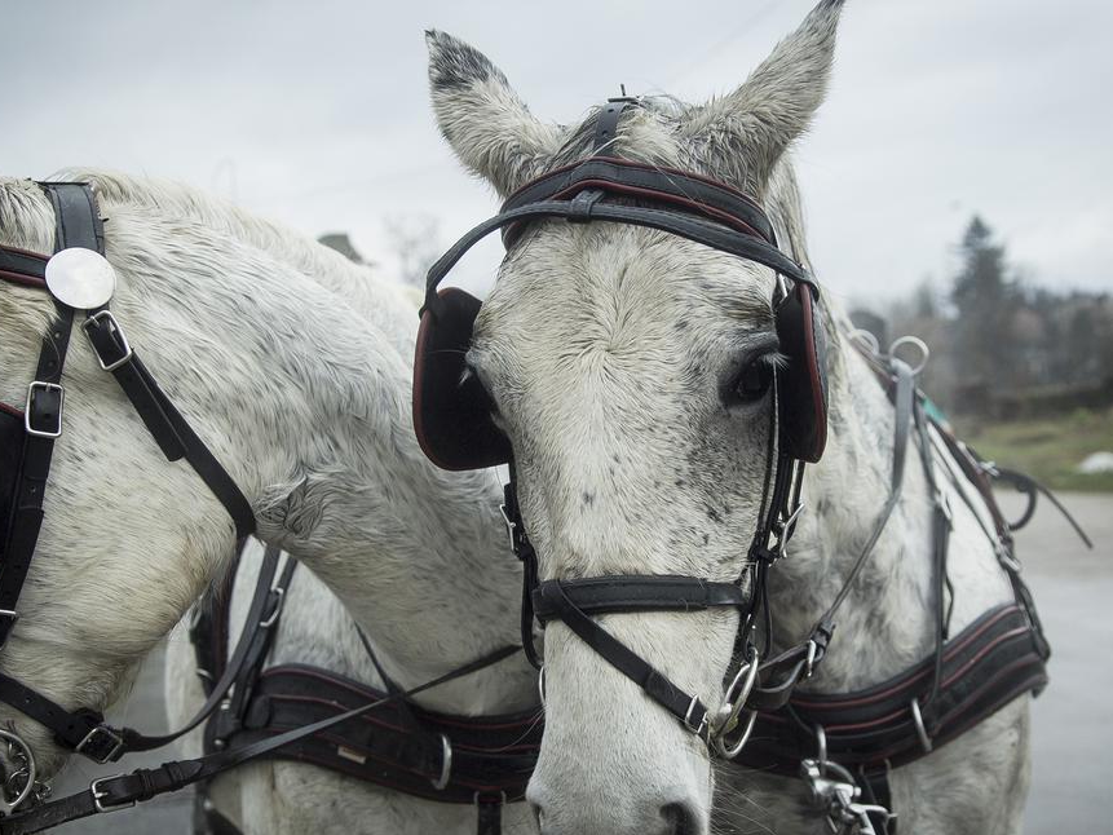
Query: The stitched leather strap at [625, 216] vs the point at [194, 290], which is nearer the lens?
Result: stitched leather strap at [625, 216]
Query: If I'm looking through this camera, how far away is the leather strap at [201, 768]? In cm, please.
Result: 96.1
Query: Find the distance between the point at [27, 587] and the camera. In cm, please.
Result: 76.0
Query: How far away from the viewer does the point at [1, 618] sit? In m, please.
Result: 0.751
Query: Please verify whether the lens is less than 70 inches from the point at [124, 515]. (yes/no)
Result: Yes.
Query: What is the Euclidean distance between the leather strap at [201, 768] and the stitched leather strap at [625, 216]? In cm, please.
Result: 62.4
